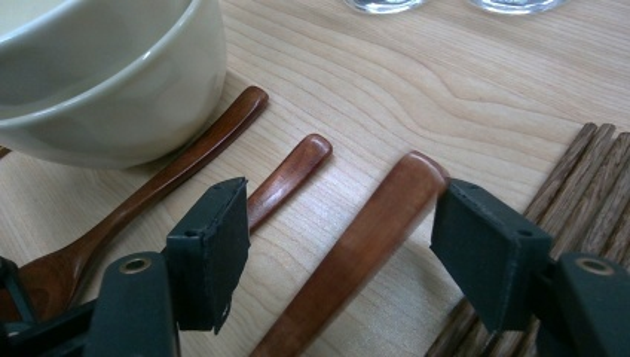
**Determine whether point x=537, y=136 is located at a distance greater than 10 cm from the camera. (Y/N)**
Y

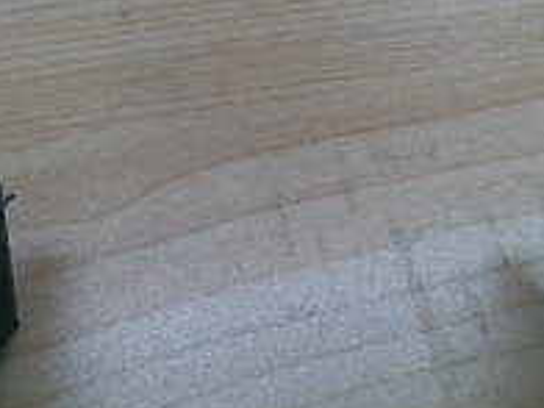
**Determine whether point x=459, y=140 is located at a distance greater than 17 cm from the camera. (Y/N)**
N

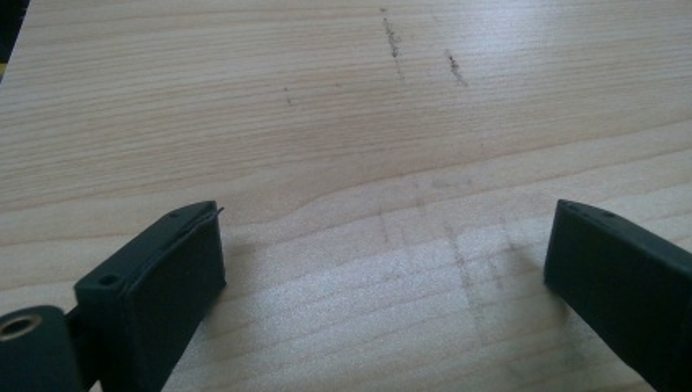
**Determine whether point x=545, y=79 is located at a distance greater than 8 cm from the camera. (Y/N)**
Y

